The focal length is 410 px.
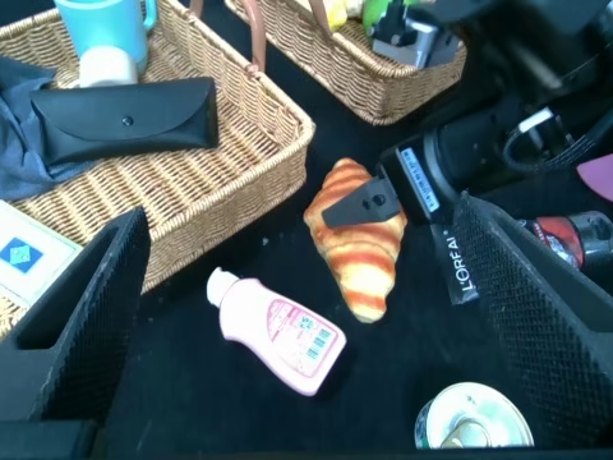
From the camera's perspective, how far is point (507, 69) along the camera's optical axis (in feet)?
0.689

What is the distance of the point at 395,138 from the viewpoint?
17.43 inches

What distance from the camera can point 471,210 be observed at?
11.8cm

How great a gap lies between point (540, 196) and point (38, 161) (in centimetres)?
47.4

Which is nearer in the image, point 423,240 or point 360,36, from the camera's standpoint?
point 423,240

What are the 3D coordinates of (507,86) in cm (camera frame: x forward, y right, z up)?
(22.0, 10.2, 7.4)

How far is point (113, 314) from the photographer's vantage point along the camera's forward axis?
0.090m

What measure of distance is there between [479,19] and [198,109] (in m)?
0.266

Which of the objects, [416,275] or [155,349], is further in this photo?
[416,275]

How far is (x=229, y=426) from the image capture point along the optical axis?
288mm

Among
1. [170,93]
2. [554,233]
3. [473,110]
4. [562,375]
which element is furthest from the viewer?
[170,93]

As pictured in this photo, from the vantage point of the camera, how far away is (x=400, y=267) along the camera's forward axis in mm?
366

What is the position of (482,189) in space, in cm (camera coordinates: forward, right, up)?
(26.6, 10.8, 2.5)

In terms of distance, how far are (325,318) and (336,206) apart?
84 millimetres

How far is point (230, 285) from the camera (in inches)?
12.42

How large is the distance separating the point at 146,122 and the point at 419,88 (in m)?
0.278

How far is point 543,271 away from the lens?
96 mm
